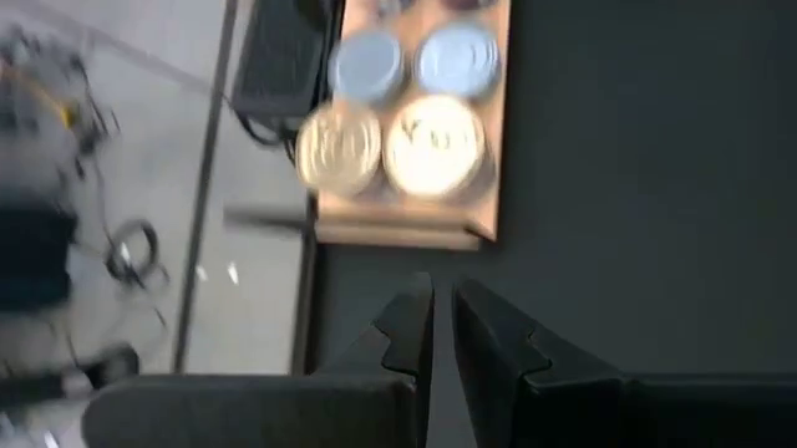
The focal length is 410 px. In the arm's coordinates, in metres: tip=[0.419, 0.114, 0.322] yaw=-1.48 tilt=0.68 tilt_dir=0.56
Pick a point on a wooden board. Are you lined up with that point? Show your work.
Wooden board: at (391, 219)
Going straight down, the gripper lands at: (523, 321)
Gap right in the image ≈ -0.119 m
Gap up in the image ≈ 0.102 m
Image right, in the arm's axes = (cos(yaw), sin(yaw)) = (cos(-1.48), sin(-1.48)) = (0.091, -0.996)
Image up, in the arm's axes = (-sin(yaw), cos(yaw)) = (0.996, 0.091)
Move = gap right × image right + gap up × image up = -0.119 × (0.091, -0.996) + 0.102 × (0.996, 0.091) = (0.091, 0.128) m
Goal = tip + move = (0.419, 0.114) + (0.091, 0.128) = (0.510, 0.242) m
Length of the move = √(0.091² + 0.128²) = 0.157 m
Lined up (within 0.02 m)? 0.157 ≥ 0.02, so no
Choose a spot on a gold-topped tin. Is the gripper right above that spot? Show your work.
Gold-topped tin: at (436, 144)
Going straight down, the gripper lands at: (523, 321)
Gap right in the image ≈ -0.050 m
Gap up in the image ≈ 0.140 m
Image right, in the arm's axes = (cos(yaw), sin(yaw)) = (cos(-1.48), sin(-1.48)) = (0.091, -0.996)
Image up, in the arm's axes = (-sin(yaw), cos(yaw)) = (0.996, 0.091)
Move = gap right × image right + gap up × image up = -0.050 × (0.091, -0.996) + 0.140 × (0.996, 0.091) = (0.135, 0.063) m
Goal = tip + move = (0.419, 0.114) + (0.135, 0.063) = (0.554, 0.177) m
Length of the move = √(0.135² + 0.063²) = 0.149 m
Lined up (within 0.02 m)? 0.149 ≥ 0.02, so no
